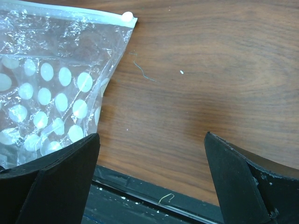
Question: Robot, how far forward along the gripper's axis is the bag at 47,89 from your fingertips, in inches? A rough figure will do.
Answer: 6 inches

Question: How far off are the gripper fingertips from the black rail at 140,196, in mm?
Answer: 168 millimeters

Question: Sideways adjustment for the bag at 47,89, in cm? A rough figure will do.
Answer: 18 centimeters to the left

